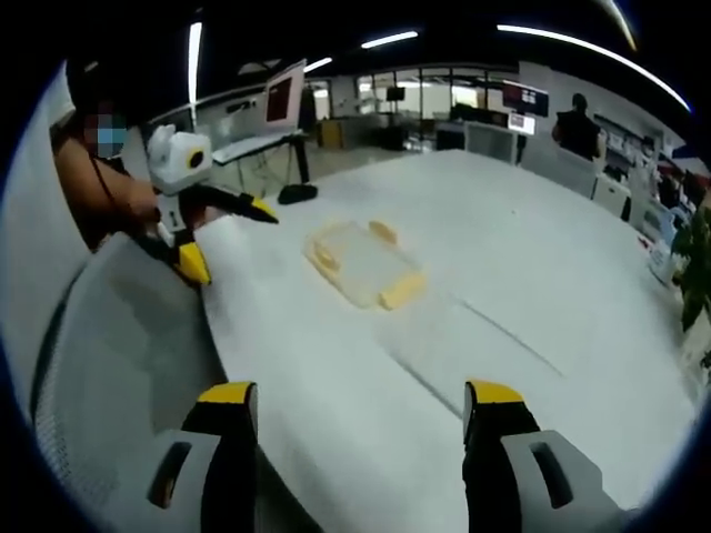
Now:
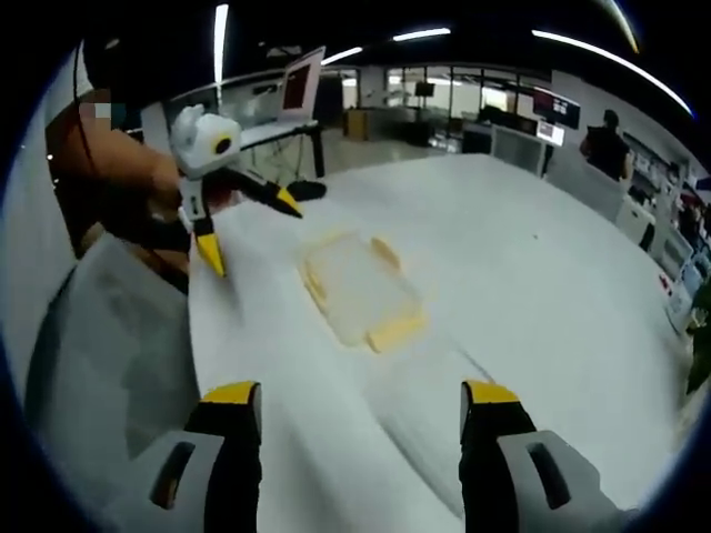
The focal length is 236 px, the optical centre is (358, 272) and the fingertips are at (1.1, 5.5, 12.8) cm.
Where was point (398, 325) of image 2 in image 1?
[404, 288]
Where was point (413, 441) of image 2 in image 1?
[434, 379]
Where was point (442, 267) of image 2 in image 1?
[434, 241]
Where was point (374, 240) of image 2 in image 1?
[372, 223]
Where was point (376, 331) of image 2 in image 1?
[386, 294]
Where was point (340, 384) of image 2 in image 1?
[360, 339]
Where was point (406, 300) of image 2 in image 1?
[407, 269]
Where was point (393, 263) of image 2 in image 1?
[391, 240]
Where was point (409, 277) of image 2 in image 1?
[406, 250]
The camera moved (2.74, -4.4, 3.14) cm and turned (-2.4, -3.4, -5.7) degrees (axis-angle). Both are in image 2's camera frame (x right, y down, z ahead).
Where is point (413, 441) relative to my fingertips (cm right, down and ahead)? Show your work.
In image 1: (434, 379)
Lens distortion: too large to triangulate
Depth by eye ≈ 15.7 cm
Right of the camera ≈ 4.6 cm
Down from the camera ≈ 14.2 cm
Offset = (right, down, depth) − fingertips = (4.6, 14.2, 15.7) − (1.1, 5.5, 12.8) = (3.5, 8.7, 2.9) cm
Between the fingers? no
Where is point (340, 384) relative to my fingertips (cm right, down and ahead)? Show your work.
In image 1: (360, 339)
Lens distortion: too large to triangulate
Depth by eye ≈ 20.1 cm
Right of the camera ≈ -1.7 cm
Down from the camera ≈ 10.4 cm
Offset = (right, down, depth) − fingertips = (-1.7, 10.4, 20.1) − (1.1, 5.5, 12.8) = (-2.8, 4.9, 7.3) cm
Between the fingers? no
